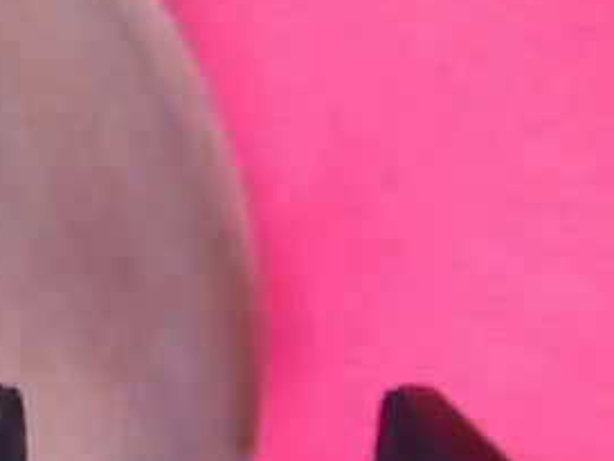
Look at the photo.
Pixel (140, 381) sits 141mm from the camera.
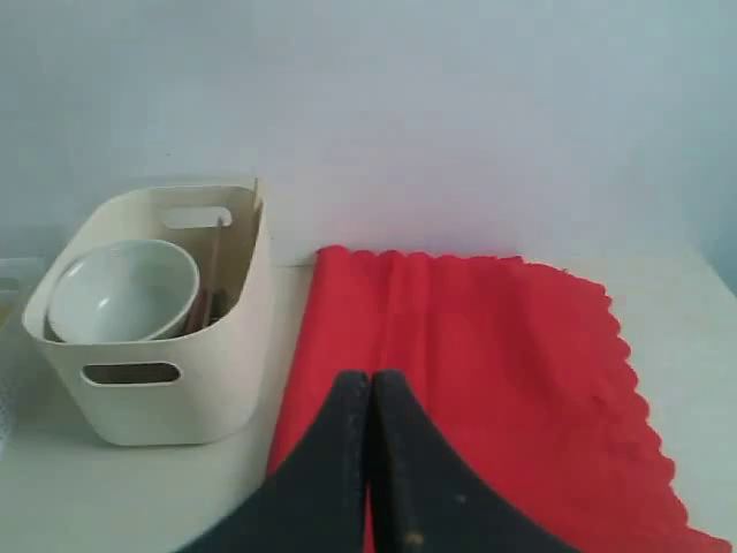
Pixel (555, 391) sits 535mm from the camera.
